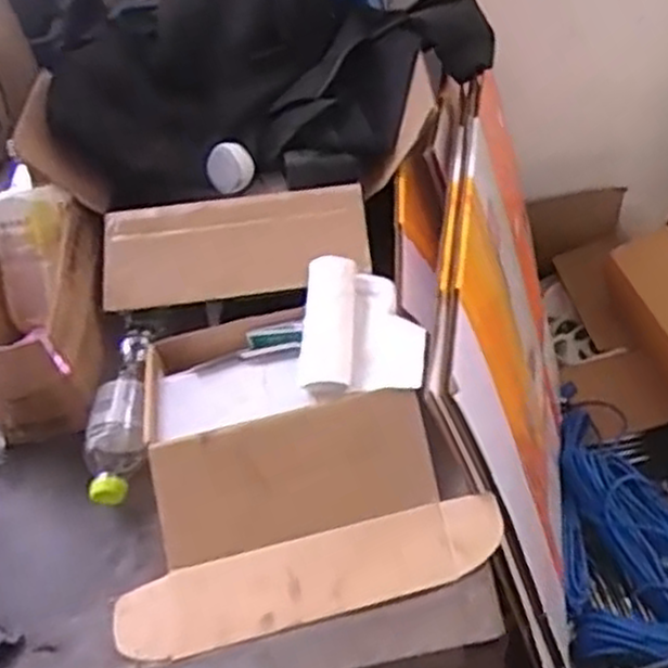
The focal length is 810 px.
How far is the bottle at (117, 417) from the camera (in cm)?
83.0
